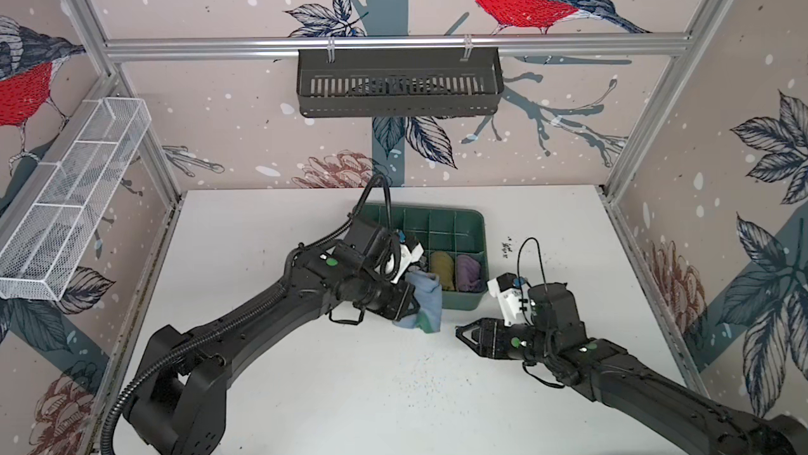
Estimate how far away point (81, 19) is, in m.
0.876
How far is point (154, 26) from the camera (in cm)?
92.6
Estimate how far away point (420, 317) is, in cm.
80.6
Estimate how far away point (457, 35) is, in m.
0.947
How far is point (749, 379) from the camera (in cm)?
81.6
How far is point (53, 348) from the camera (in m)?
0.818
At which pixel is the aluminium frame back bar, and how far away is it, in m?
(678, 49), 0.936 m
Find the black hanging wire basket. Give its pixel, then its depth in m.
(356, 82), 1.075 m
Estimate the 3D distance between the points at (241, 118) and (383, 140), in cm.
34.9
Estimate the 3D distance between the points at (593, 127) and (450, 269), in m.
0.519
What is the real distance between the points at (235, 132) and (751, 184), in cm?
104.7
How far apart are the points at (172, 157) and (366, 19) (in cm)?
60.3
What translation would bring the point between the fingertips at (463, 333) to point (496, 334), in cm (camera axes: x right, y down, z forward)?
3.2, -2.2, -10.2
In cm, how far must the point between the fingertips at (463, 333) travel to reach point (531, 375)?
14.7
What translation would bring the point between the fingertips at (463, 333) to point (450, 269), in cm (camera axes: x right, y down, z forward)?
-0.2, -10.9, 13.2
